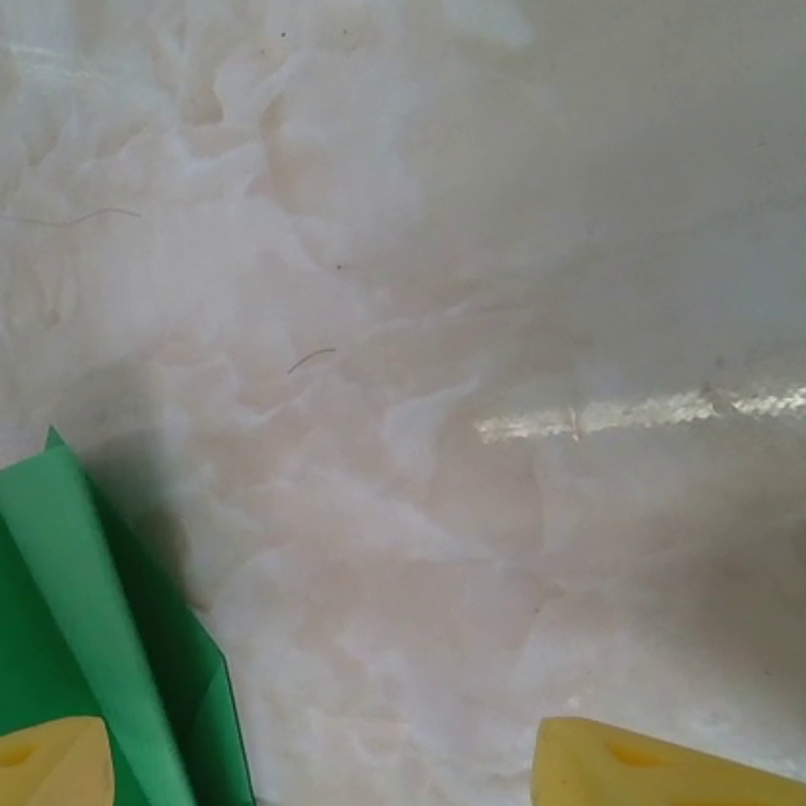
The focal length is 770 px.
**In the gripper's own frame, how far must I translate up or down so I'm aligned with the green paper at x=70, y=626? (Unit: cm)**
The gripper's vertical error to the green paper at x=70, y=626, expressed in its own frame, is 4.7 cm down.

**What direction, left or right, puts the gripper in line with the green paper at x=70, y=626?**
For alignment with the green paper at x=70, y=626, the direction of travel is left.

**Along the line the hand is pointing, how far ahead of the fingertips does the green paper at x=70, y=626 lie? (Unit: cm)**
In the pointing direction, the distance still to close between the jaws and the green paper at x=70, y=626 is 8.5 cm.

